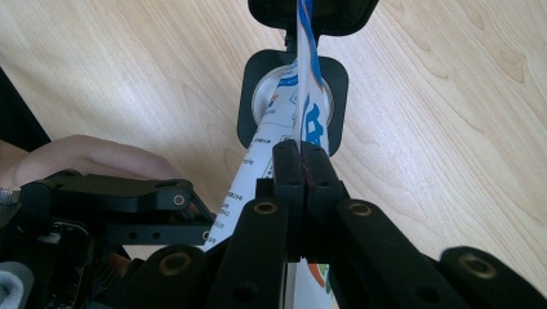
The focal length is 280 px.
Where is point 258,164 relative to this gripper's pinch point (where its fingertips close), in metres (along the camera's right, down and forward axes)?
(-0.016, -0.001, 0.035)

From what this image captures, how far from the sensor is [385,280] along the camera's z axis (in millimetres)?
51

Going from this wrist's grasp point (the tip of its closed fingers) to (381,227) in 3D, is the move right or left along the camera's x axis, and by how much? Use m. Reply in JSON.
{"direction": "right", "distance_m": 0.017}

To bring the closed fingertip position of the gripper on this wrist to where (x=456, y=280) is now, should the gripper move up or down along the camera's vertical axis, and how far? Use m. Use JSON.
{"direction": "down", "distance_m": 0.018}

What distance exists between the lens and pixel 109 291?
140 millimetres

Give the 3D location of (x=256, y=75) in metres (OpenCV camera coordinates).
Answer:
(-0.012, -0.055, 0.194)

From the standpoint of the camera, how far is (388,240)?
6.2 cm

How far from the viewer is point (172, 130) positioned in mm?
274

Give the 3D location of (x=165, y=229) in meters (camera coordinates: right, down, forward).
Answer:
(-0.051, 0.036, 0.132)

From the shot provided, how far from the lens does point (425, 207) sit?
0.281m

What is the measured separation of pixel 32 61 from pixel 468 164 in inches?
17.46

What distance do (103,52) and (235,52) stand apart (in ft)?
0.422

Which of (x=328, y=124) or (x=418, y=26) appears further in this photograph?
(x=418, y=26)

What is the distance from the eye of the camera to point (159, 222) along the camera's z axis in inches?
5.28

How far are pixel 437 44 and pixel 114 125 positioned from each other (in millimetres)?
330

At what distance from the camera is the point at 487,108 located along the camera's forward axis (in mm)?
279

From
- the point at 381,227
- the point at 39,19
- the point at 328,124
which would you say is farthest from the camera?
the point at 39,19

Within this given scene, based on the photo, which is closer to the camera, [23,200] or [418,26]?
[23,200]

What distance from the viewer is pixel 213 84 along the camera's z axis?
0.274 meters

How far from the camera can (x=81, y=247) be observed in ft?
0.400

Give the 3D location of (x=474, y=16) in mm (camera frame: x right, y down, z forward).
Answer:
(200, -138, 277)

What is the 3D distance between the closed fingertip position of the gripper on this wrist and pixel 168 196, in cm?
6.1

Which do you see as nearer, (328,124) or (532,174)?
(328,124)

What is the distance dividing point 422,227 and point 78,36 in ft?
1.279

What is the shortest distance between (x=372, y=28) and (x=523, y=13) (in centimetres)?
15.1

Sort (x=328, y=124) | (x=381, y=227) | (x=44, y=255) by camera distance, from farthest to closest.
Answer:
(x=328, y=124) → (x=44, y=255) → (x=381, y=227)

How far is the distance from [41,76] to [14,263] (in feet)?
0.810
